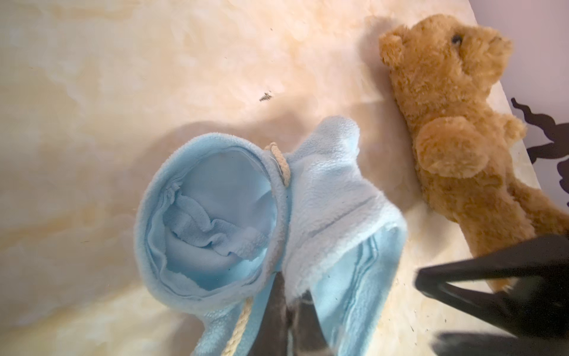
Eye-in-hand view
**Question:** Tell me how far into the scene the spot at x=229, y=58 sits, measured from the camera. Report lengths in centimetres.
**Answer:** ~19.0 centimetres.

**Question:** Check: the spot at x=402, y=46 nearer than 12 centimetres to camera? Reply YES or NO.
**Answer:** NO.

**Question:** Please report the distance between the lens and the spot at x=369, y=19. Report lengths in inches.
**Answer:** ~11.5 inches.

